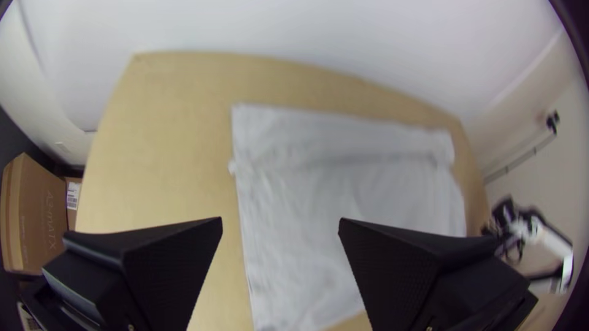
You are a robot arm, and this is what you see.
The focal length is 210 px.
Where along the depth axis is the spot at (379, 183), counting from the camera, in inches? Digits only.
15.8
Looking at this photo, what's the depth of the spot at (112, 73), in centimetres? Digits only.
40.3
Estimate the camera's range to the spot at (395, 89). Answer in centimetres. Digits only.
58.1
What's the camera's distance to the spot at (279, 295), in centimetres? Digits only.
27.1
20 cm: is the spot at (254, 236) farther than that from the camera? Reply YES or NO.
YES.
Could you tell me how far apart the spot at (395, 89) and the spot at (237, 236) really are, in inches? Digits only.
24.8
